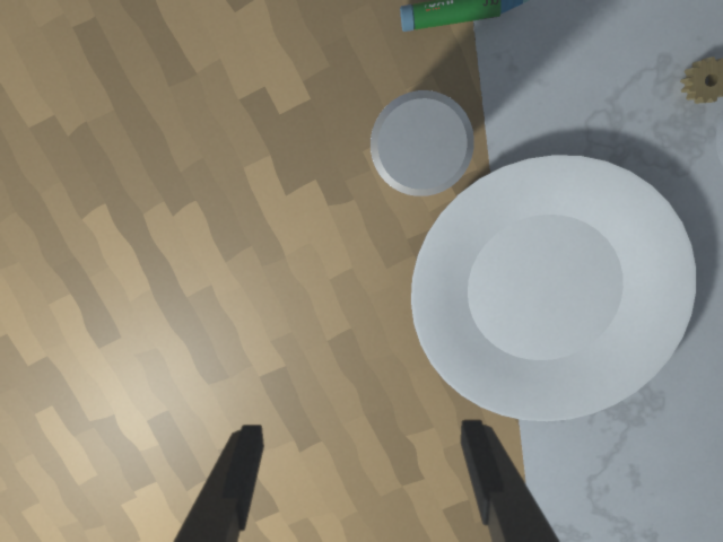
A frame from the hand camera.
[INFO] L/R offset from the jaws to the can located at 421,142 (meters; use signs: + is left): -0.03
[INFO] the marker located at 452,11 sideways correction (meters; count left as positive): -0.06
[INFO] the gear located at 698,84 in-plane fingertip correction (meters; count left and down as positive): -0.23, -0.08
